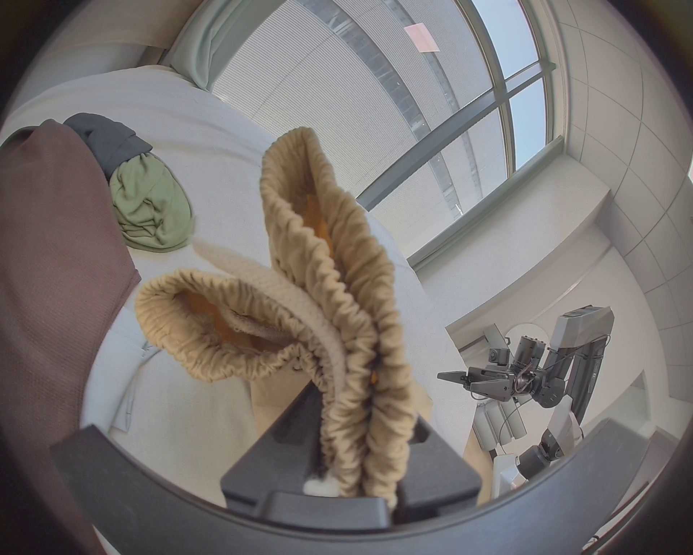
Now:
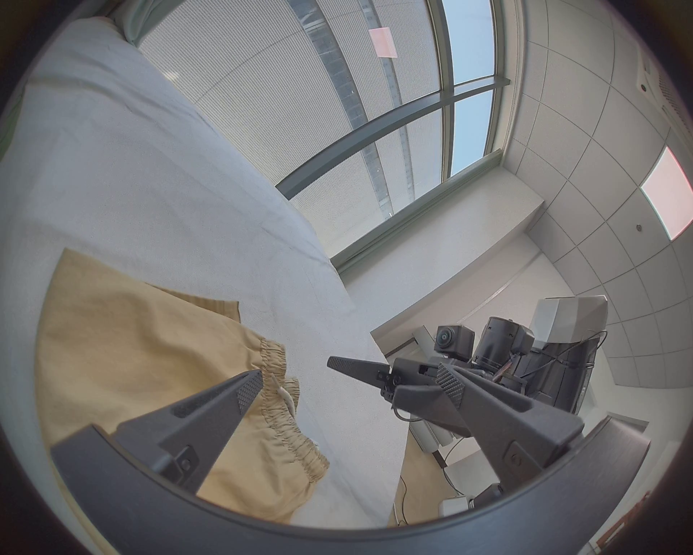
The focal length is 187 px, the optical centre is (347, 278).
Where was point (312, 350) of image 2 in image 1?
[416, 339]
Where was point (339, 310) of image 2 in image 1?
[424, 310]
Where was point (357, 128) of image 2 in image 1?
[421, 138]
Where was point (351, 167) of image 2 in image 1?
[420, 175]
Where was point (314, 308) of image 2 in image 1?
[411, 309]
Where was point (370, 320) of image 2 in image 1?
[445, 318]
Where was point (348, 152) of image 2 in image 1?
[417, 164]
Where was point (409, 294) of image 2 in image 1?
[481, 292]
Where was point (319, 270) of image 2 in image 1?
[405, 276]
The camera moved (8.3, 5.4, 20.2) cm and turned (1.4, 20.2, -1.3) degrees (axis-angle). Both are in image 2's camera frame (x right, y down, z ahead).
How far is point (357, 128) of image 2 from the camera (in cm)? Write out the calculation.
In image 1: (421, 138)
Lens distortion: too large to triangulate
Depth by eye ≈ 116.3 cm
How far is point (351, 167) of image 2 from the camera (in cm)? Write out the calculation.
In image 1: (420, 175)
Lens distortion: too large to triangulate
Depth by eye ≈ 135.5 cm
